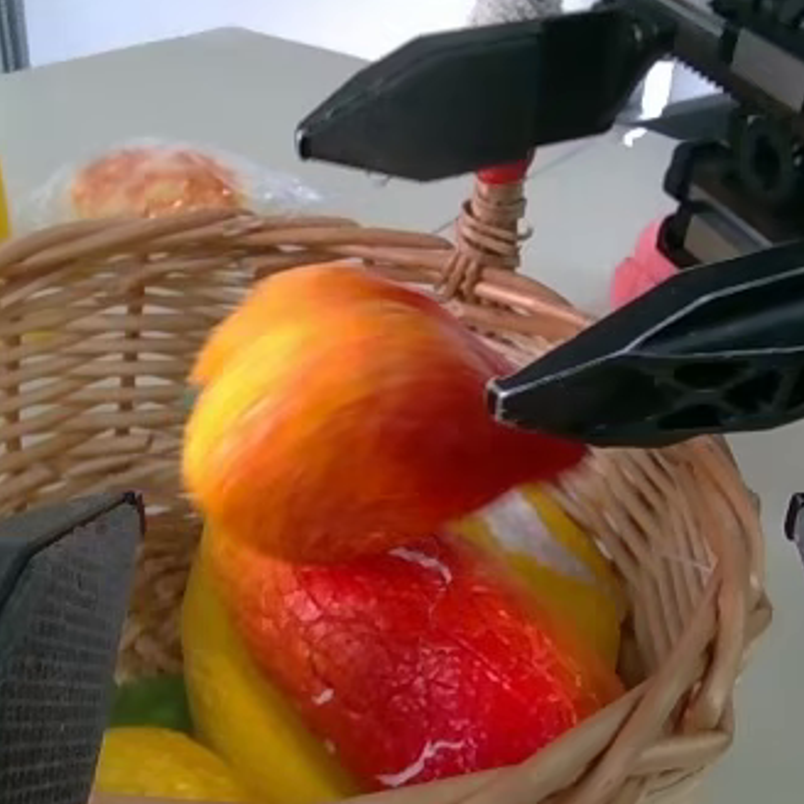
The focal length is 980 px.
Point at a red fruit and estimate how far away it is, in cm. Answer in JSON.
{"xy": [420, 648], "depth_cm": 17.6}
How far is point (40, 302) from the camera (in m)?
0.245
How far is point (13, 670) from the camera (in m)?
0.071
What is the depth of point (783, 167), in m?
0.167
